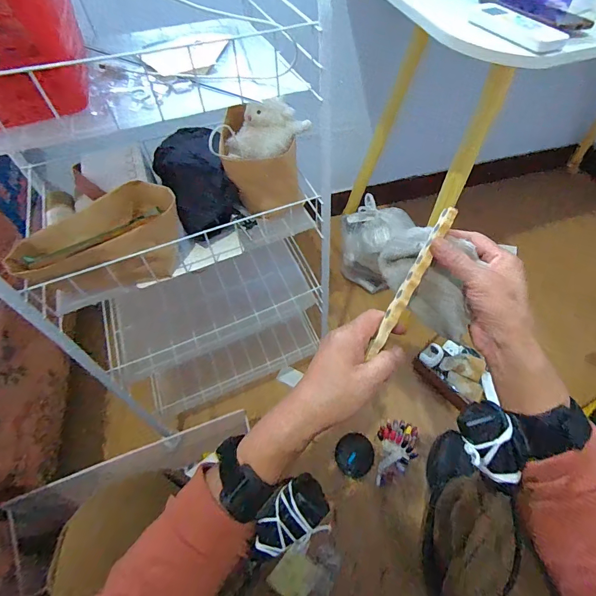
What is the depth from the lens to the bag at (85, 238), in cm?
44.2
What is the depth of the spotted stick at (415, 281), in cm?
36.0
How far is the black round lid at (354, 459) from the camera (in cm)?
79.6
